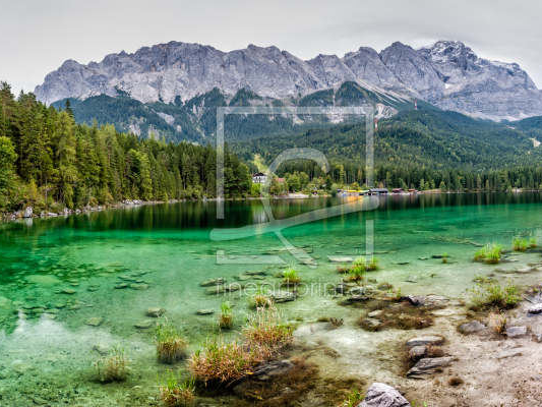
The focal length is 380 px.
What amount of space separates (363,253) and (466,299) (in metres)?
11.6

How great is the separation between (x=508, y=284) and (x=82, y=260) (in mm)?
23476

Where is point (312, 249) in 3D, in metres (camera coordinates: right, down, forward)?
(3.11, 3.38, 27.78)

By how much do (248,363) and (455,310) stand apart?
24.2ft

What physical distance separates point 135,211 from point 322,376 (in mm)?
72196

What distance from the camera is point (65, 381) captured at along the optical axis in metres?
8.99

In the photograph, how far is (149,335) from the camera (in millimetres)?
11663

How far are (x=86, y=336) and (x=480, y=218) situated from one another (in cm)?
5071

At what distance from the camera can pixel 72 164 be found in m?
69.1

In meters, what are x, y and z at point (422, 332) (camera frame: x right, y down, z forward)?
(4.31, 3.64, 10.55)

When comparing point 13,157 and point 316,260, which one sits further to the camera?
point 13,157

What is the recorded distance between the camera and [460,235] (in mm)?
32791

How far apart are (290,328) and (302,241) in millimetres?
21448

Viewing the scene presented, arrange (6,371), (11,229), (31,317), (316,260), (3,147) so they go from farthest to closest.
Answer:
(3,147)
(11,229)
(316,260)
(31,317)
(6,371)

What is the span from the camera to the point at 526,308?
1165 cm

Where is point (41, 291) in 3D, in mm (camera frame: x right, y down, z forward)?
(-9922, 3824, 17290)

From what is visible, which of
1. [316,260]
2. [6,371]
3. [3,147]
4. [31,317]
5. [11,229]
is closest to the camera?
[6,371]

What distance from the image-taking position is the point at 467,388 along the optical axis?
23.3 feet

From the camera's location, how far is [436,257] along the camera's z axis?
2247 cm

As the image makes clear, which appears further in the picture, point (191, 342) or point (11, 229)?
point (11, 229)

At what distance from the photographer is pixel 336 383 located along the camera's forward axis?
7.97 m

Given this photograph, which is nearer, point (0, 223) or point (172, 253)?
point (172, 253)

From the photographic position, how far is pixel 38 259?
978 inches
